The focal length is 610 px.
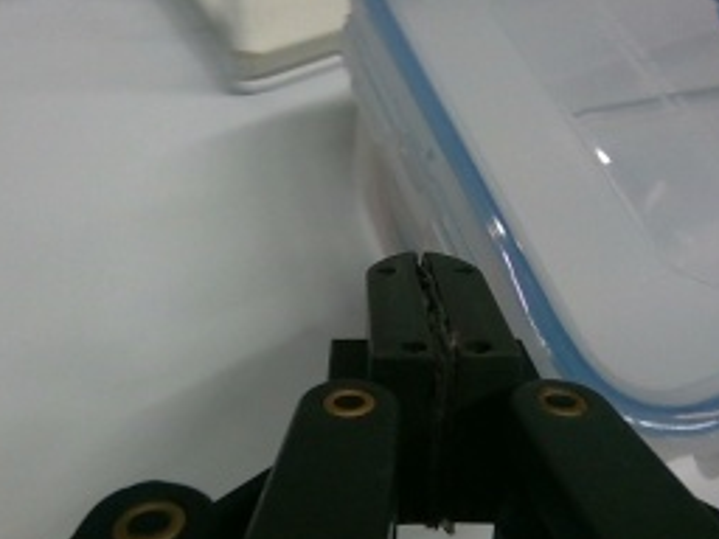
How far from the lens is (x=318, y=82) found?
0.214 metres

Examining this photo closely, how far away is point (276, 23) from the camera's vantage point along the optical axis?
0.689 feet

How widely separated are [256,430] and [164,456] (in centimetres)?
2.2

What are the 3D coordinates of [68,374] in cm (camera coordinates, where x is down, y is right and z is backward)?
(2.6, -7.3, -15.2)

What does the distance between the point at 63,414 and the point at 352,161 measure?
11.0cm

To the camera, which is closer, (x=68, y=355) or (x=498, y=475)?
(x=498, y=475)

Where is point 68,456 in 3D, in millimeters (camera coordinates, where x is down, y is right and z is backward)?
(44, -68, -141)

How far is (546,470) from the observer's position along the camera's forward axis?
0.208ft

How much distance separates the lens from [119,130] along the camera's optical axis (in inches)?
7.65

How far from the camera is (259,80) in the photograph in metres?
0.211

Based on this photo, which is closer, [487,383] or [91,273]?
[487,383]

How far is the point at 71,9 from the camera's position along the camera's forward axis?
0.726ft

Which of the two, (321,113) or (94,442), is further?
(321,113)

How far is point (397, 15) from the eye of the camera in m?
0.164

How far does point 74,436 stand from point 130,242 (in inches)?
2.19

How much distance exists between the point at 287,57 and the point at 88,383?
12.5 centimetres

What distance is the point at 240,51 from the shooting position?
0.203 metres
